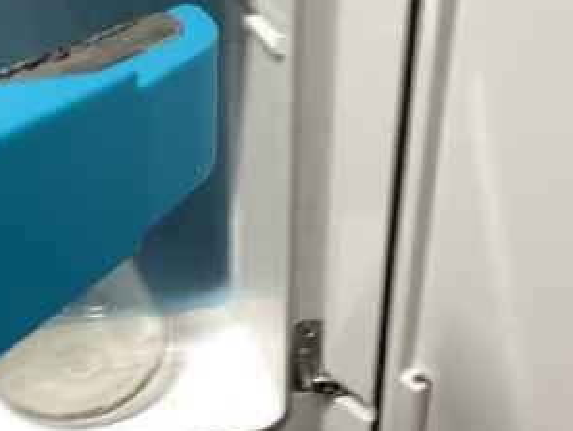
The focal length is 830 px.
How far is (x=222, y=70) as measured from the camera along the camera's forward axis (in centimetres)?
35.9

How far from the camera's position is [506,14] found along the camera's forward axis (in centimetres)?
22.2

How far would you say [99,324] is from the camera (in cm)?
39.3

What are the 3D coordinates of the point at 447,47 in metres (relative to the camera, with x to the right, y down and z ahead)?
(0.044, -0.047, 0.237)

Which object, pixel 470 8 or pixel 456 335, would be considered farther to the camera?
pixel 456 335

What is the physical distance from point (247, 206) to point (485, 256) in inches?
5.11

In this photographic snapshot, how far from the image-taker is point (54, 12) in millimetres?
429

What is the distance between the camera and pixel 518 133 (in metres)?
0.231

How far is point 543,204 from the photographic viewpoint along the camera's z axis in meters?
0.233

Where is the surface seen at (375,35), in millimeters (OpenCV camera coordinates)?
(26, -54, 252)

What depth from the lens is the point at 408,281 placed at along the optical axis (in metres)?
0.272

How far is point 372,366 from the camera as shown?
0.982 ft

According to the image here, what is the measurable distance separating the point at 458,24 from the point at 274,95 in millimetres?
81

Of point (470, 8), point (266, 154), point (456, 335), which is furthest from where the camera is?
point (266, 154)

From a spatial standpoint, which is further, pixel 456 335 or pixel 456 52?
pixel 456 335

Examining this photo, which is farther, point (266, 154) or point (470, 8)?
point (266, 154)

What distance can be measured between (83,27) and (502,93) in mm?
274

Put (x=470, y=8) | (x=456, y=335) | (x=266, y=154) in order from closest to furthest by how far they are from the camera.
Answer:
1. (x=470, y=8)
2. (x=456, y=335)
3. (x=266, y=154)

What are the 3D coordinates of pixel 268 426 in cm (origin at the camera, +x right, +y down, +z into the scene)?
(-0.8, 8.4, 34.4)

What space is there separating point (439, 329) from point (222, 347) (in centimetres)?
13.3

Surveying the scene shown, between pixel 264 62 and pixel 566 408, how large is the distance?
14.7cm

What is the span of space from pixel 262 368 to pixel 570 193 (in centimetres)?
17.5

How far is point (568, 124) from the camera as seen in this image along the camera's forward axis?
22.0 cm
